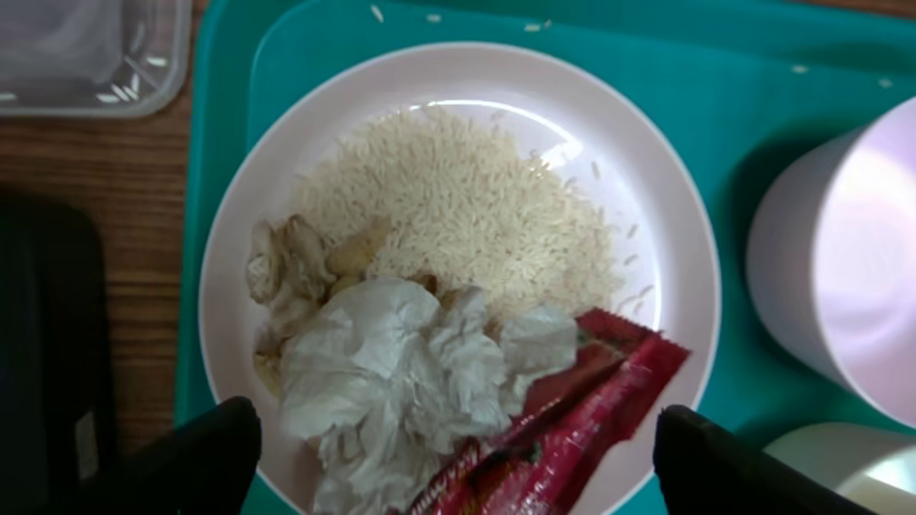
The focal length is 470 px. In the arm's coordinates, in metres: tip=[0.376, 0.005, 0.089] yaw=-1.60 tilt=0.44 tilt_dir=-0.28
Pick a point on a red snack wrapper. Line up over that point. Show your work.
Red snack wrapper: pixel (520, 472)
Going straight down, the gripper lands at: (441, 374)
Offset right in the image ≈ 0.027 m
Offset up in the image ≈ -0.036 m
Image right, in the arm's axes = (cos(yaw), sin(yaw)) = (cos(-1.60), sin(-1.60)) = (-0.029, -1.000)
Image up, in the arm's axes = (-sin(yaw), cos(yaw)) = (1.000, -0.029)
Move = offset right * image right + offset up * image up = 0.027 * (-0.029, -1.000) + (-0.036) * (1.000, -0.029) = (-0.037, -0.026) m
New position = tip + move = (0.376, 0.005) + (-0.037, -0.026) = (0.339, -0.021) m
Distance to move = sqrt((-0.037)^2 + (-0.026)^2) = 0.045 m
Already lined up (within 0.02 m)? 0.045 >= 0.02, so no
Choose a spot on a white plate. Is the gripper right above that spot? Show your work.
White plate: pixel (570, 116)
Going straight down, the gripper lands at: (441, 374)
Offset right in the image ≈ 0.050 m
Offset up in the image ≈ 0.085 m
Image right, in the arm's axes = (cos(yaw), sin(yaw)) = (cos(-1.60), sin(-1.60)) = (-0.029, -1.000)
Image up, in the arm's axes = (-sin(yaw), cos(yaw)) = (1.000, -0.029)
Move = offset right * image right + offset up * image up = 0.050 * (-0.029, -1.000) + 0.085 * (1.000, -0.029) = (0.084, -0.052) m
New position = tip + move = (0.376, 0.005) + (0.084, -0.052) = (0.460, -0.047) m
Distance to move = sqrt(0.084^2 + (-0.052)^2) = 0.099 m
Lined up (within 0.02 m)? 0.099 >= 0.02, so no
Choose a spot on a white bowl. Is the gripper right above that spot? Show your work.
White bowl: pixel (863, 271)
Going straight down, the gripper lands at: (441, 374)
Offset right in the image ≈ 0.189 m
Offset up in the image ≈ 0.029 m
Image right, in the arm's axes = (cos(yaw), sin(yaw)) = (cos(-1.60), sin(-1.60)) = (-0.029, -1.000)
Image up, in the arm's axes = (-sin(yaw), cos(yaw)) = (1.000, -0.029)
Move = offset right * image right + offset up * image up = 0.189 * (-0.029, -1.000) + 0.029 * (1.000, -0.029) = (0.024, -0.190) m
New position = tip + move = (0.376, 0.005) + (0.024, -0.190) = (0.400, -0.185) m
Distance to move = sqrt(0.024^2 + (-0.190)^2) = 0.192 m
Lined up (within 0.02 m)? 0.192 >= 0.02, so no
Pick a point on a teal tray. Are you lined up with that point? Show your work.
Teal tray: pixel (702, 57)
Going straight down, the gripper lands at: (441, 374)
Offset right in the image ≈ 0.111 m
Offset up in the image ≈ 0.116 m
Image right, in the arm's axes = (cos(yaw), sin(yaw)) = (cos(-1.60), sin(-1.60)) = (-0.029, -1.000)
Image up, in the arm's axes = (-sin(yaw), cos(yaw)) = (1.000, -0.029)
Move = offset right * image right + offset up * image up = 0.111 * (-0.029, -1.000) + 0.116 * (1.000, -0.029) = (0.113, -0.114) m
New position = tip + move = (0.376, 0.005) + (0.113, -0.114) = (0.489, -0.109) m
Distance to move = sqrt(0.113^2 + (-0.114)^2) = 0.161 m
Lined up (within 0.02 m)? 0.161 >= 0.02, so no
